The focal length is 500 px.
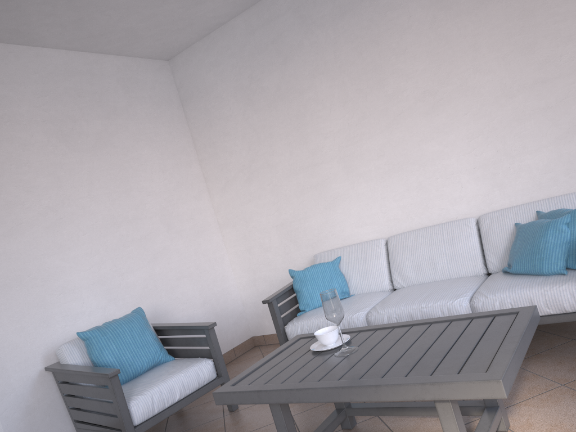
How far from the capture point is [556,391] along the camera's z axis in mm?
2285

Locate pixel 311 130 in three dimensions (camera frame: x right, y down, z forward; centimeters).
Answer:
(19, -70, 409)

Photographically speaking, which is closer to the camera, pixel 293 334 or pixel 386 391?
pixel 386 391

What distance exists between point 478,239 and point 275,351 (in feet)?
5.20

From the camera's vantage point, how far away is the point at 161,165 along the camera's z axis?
4458mm

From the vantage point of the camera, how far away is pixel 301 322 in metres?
3.49

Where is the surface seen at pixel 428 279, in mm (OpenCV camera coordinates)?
(958, 432, 3406)

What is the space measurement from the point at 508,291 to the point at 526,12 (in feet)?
5.72

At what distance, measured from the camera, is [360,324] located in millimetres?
3208

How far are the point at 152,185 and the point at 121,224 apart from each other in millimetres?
494

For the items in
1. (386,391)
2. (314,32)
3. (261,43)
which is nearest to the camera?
(386,391)

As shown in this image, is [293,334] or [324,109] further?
[324,109]

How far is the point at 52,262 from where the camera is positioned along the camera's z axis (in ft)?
11.4

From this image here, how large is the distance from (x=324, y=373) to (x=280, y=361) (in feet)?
1.32

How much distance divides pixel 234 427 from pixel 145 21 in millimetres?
3033

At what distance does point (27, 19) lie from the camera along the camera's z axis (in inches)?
132

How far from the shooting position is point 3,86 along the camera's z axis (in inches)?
137

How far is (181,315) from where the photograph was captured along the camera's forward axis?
424cm

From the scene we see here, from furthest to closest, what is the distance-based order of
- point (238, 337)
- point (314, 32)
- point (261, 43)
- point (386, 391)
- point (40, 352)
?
point (238, 337) → point (261, 43) → point (314, 32) → point (40, 352) → point (386, 391)

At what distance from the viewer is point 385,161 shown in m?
3.78

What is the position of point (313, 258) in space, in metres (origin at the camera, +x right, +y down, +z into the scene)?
(0.22, 0.37, 4.29)

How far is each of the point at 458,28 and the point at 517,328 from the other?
88.0 inches
